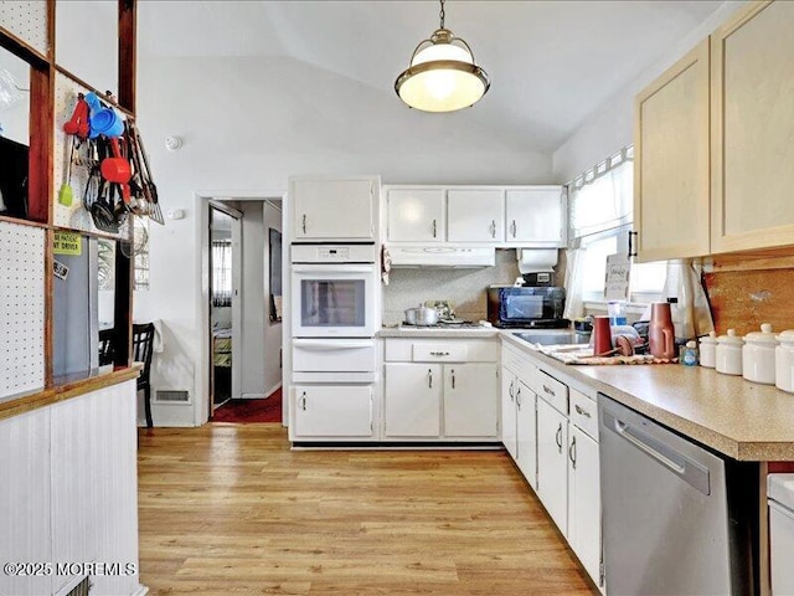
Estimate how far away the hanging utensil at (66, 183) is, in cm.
139.9
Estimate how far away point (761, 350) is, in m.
1.466
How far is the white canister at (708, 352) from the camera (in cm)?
177.3
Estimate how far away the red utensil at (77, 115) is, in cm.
142.9
